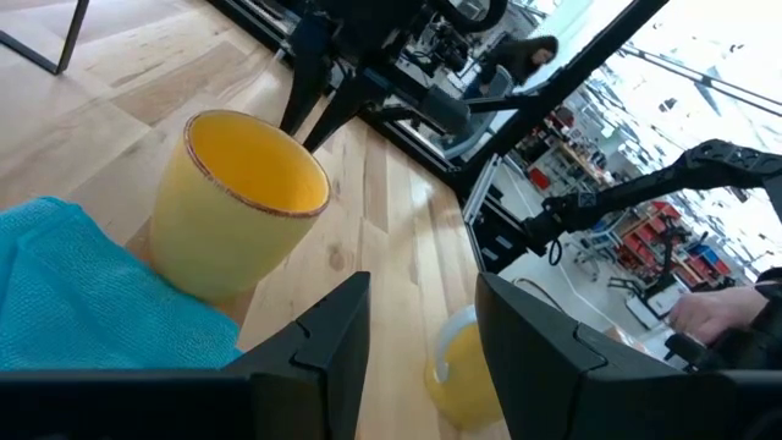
**Estimate the left/right move needed to align the gripper with the teal cloth at (x=93, y=313). [cm] Digits only. Use signs: + is right.**
-16.8

**By how much should the gripper move forward to bring its tips level with the teal cloth at (x=93, y=313) (cm)? Digits only.**
7.9

**does the gripper need to shift left to line up with the mug at (x=237, y=224)**
yes

